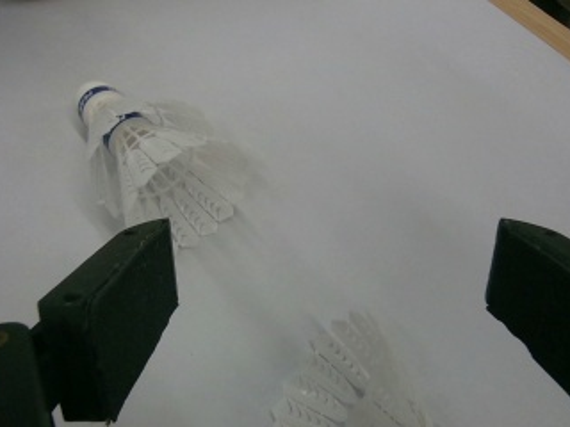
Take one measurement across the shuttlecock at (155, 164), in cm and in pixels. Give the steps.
Actual size ≈ 8.3 cm
Endpoints: (87, 138), (240, 197)
Apparent size = √((240 − 87)² + (197 − 138)²) = 164 px
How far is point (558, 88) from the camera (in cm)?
32.1
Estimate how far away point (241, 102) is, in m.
0.251
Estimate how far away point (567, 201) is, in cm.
26.0
